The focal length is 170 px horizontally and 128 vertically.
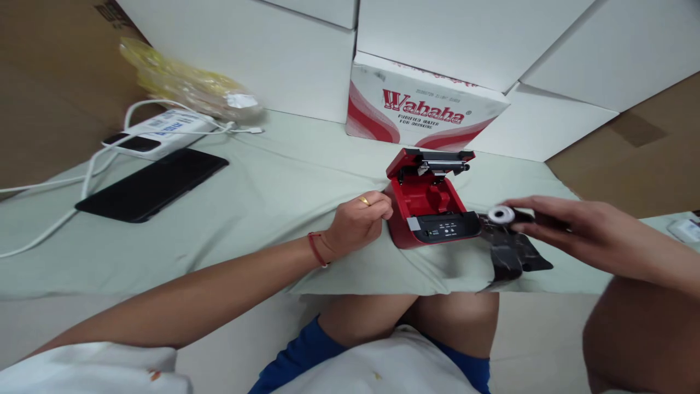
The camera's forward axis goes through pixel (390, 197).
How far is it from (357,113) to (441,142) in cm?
24.2

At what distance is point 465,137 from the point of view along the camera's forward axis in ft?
1.53

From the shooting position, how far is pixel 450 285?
29.6 cm

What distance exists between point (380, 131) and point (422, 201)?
0.26 meters

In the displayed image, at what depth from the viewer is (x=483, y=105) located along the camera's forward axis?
372mm

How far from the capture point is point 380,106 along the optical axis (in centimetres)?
36.6

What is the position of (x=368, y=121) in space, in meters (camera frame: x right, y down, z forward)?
(-0.051, -0.237, 0.407)

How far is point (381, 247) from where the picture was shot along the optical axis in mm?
294

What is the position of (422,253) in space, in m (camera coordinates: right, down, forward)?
(0.059, 0.136, 0.318)

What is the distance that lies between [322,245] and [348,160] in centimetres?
24.5

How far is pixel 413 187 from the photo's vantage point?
357 mm

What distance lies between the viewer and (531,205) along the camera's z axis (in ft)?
0.63

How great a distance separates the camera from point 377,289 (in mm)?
268

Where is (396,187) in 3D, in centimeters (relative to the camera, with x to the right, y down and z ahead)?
(1.0, -2.2, 28.2)

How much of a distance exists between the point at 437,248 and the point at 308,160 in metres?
0.34

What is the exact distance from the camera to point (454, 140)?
0.48m

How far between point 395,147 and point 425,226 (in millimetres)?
325
